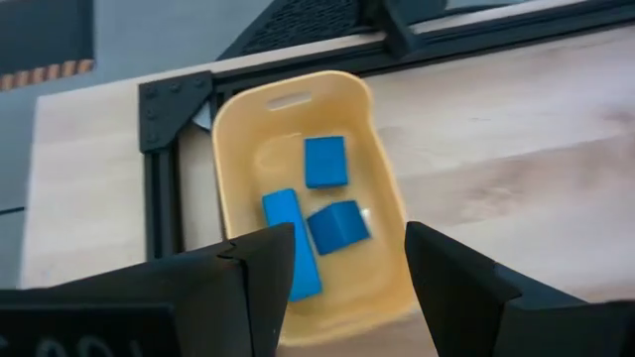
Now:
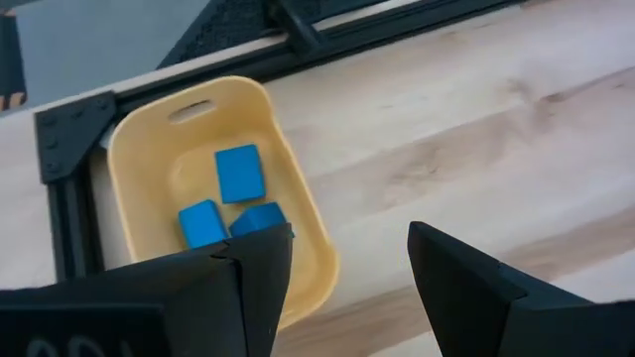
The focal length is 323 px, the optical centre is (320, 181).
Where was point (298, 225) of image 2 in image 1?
[377, 225]
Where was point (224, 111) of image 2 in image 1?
[319, 104]
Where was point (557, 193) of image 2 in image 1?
out of view
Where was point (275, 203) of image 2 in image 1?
[353, 202]
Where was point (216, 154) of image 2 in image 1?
[306, 141]
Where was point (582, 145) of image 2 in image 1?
out of view
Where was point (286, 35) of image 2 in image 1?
[383, 34]
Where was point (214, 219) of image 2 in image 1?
[294, 207]
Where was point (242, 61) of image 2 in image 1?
[335, 57]
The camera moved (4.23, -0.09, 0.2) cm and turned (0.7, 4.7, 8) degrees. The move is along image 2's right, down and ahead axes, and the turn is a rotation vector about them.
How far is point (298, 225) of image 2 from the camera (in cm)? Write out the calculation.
Same point in image 1: (377, 225)
Lens distortion: small
Corrected for the turn = (377, 225) rotated by (-0.7, -4.7, -8) degrees = (356, 222)
Disparity in x = 356 - 298 = 58 px
Pixels from centre = 356 - 320 = 36 px
Depth = (focal length * move right - pixels from centre * move ahead) / disparity = (323 * 4.23 - 36 * 0.2) / 58 = (1366.29 - 7.2) / 58 = 1359.09 / 58 = 23.4 cm
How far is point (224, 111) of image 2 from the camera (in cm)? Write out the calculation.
Same point in image 1: (319, 104)
Lens distortion: small
Corrected for the turn = (319, 104) rotated by (-0.7, -4.7, -8) degrees = (282, 111)
Disparity in x = 282 - 224 = 58 px
Pixels from centre = 282 - 320 = -38 px
Depth = (focal length * move right - pixels from centre * move ahead) / disparity = (323 * 4.23 - (-38) * 0.2) / 58 = (1366.29 - (-7.6)) / 58 = 1373.89 / 58 = 23.7 cm
